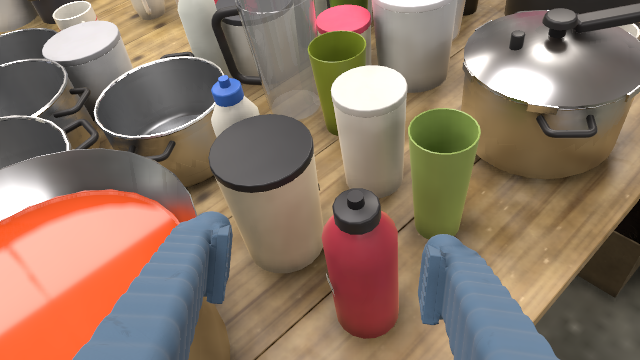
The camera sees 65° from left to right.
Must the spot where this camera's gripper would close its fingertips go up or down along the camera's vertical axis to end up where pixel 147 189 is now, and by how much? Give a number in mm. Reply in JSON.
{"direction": "up", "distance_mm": 40}

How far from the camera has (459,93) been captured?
0.891 m

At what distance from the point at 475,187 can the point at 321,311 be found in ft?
0.967

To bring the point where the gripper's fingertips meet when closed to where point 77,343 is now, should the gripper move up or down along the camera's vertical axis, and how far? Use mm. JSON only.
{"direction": "down", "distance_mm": 91}

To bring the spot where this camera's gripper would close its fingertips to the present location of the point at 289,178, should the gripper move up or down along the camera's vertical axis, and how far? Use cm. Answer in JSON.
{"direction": "up", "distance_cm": 5.2}

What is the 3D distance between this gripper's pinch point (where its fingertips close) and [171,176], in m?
0.257

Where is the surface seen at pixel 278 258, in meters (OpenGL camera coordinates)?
(-0.054, -0.101, -0.646)

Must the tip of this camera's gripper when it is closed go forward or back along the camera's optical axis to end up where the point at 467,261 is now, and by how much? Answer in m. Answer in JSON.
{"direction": "back", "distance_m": 0.030}

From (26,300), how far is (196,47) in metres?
0.558

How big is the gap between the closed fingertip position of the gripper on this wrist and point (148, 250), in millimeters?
261

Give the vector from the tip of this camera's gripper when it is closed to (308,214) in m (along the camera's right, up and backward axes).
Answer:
(-0.017, 0.008, -0.314)

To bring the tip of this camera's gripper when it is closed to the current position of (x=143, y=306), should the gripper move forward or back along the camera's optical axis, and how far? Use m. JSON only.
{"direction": "back", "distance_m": 0.147}

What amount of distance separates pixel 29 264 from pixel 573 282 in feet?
4.679

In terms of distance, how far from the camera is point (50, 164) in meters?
0.546

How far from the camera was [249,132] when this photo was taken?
60.1cm

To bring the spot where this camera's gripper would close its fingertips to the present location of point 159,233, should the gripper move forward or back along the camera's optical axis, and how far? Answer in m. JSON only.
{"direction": "forward", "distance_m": 0.208}

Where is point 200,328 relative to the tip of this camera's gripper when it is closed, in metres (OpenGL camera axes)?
(-0.121, -0.095, -0.193)

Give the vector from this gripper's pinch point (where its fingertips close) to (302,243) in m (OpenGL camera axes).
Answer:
(-0.026, -0.031, -0.339)

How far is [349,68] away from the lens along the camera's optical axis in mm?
743

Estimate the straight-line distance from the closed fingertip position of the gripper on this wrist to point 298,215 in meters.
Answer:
0.300
